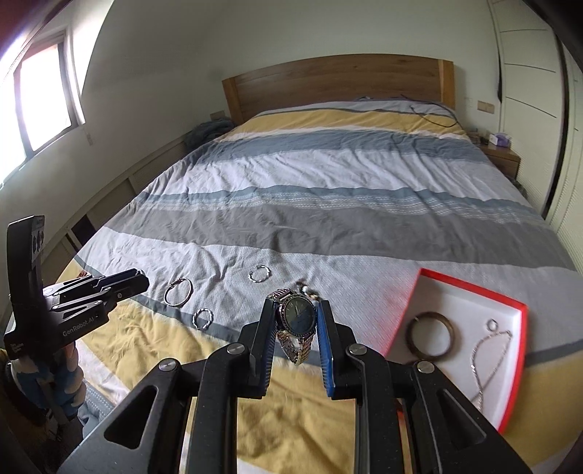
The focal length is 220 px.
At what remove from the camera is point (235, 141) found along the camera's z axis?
49.93 inches

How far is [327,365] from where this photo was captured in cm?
7.4

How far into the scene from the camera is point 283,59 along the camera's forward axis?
1.299 meters

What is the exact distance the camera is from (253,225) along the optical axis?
52.2 centimetres

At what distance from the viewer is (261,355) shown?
3.01 inches

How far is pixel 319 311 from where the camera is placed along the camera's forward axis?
0.113m

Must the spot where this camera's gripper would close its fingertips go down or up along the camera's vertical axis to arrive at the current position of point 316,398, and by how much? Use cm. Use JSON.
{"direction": "down", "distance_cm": 14.9}

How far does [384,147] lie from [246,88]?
55.40 inches

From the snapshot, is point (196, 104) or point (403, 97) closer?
point (403, 97)

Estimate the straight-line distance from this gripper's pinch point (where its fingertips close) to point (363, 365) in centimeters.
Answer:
6.4

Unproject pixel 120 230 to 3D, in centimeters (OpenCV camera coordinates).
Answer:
(-68.0, -6.9, 67.1)

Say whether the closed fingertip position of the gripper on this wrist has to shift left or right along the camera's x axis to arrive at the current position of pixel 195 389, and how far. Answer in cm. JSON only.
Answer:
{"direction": "left", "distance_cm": 3.7}

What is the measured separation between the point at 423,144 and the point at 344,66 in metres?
0.971

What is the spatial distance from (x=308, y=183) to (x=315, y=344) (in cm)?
47.5

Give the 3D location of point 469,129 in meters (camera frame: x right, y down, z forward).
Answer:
(1.403, -0.971, 1.222)

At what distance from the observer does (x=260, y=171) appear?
791 mm

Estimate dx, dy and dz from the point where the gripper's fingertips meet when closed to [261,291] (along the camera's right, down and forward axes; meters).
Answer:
(-0.063, 0.037, 0.254)

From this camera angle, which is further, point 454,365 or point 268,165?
point 268,165

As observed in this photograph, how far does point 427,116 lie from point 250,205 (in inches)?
47.31

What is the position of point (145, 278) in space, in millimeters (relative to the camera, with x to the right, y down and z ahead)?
(-153, 30, 189)

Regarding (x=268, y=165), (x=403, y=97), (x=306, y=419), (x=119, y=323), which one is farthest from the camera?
(x=403, y=97)

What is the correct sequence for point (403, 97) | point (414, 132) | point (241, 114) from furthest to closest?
point (241, 114) > point (403, 97) > point (414, 132)

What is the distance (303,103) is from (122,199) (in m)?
1.580

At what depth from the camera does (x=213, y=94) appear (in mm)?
1619

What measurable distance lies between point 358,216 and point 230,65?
190.2cm

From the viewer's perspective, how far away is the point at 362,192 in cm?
56.0

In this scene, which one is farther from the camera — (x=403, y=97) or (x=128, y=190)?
(x=128, y=190)
